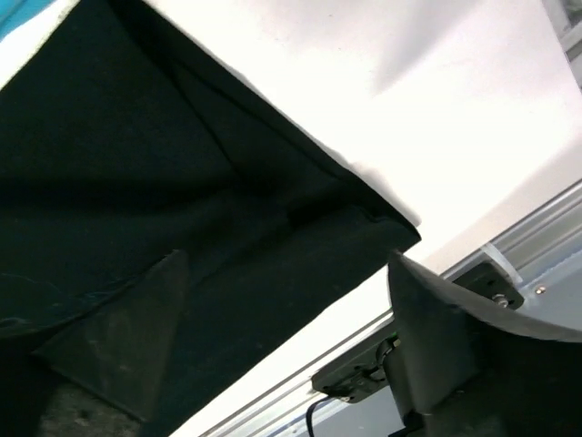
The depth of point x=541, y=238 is twenty-seven centimetres.
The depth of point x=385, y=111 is twenty centimetres.
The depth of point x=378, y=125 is twenty centimetres.
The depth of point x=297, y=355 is thirty-two centimetres.
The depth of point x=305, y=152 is twenty centimetres.
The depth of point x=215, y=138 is nineteen centimetres.
